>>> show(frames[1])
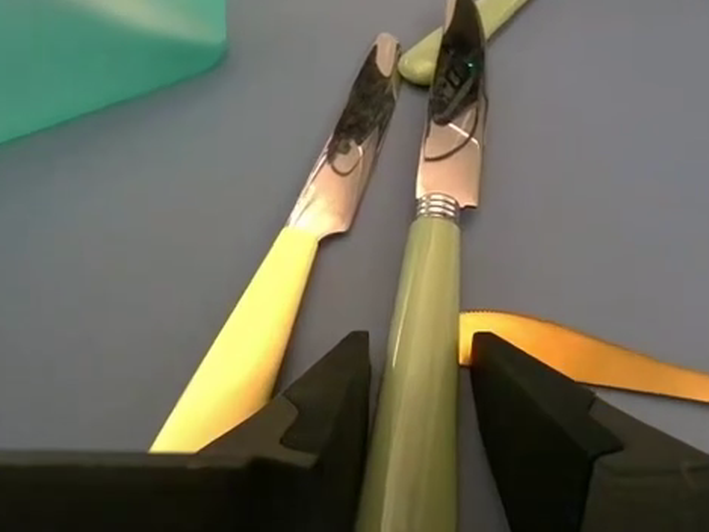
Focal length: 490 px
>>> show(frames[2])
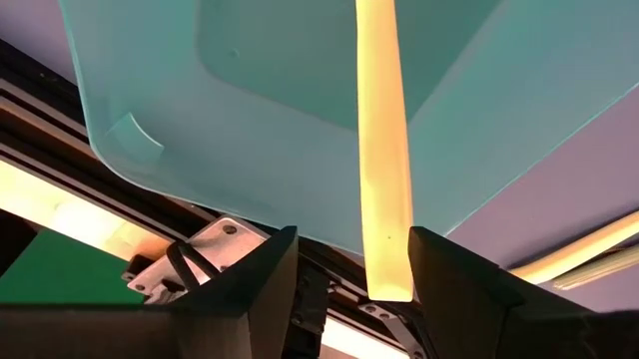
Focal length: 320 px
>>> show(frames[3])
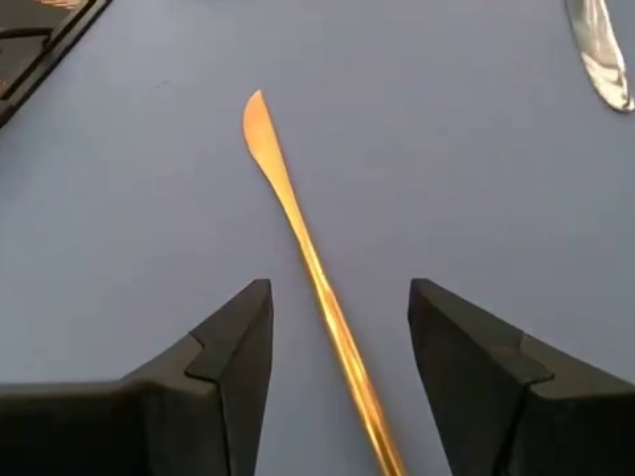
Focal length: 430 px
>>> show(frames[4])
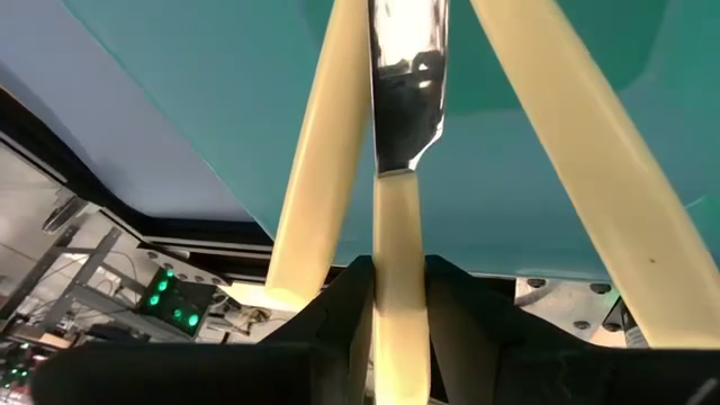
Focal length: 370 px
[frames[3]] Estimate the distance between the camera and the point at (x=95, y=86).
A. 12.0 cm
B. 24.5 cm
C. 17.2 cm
B.
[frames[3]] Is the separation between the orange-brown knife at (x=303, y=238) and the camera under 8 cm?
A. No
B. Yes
A.
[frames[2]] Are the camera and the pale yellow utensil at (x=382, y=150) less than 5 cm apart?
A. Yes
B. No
B.
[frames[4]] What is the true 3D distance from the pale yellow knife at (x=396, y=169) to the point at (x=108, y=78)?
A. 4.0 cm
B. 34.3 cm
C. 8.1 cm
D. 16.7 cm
D.
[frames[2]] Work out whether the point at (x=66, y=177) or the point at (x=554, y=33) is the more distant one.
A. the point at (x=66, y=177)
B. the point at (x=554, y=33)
A.
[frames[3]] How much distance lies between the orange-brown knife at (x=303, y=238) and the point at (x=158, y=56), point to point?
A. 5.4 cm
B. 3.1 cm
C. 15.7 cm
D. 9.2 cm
C.
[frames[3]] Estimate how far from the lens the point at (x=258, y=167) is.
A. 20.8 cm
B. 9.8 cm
A.
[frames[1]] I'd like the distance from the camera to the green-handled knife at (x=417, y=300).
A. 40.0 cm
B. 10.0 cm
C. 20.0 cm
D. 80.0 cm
B.
